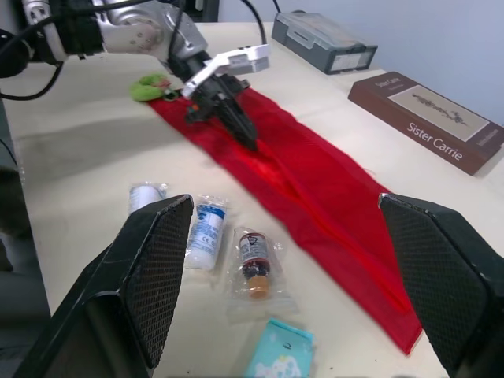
> I'm wondering whether the small bottle at (254, 260) is less wide than 7 cm. True or false?
true
> Quick question, how long is the small bottle at (254, 260)? Round it.
6 cm
> Can you tell how far the small bottle at (254, 260) is from the camera? Round it.
30 cm
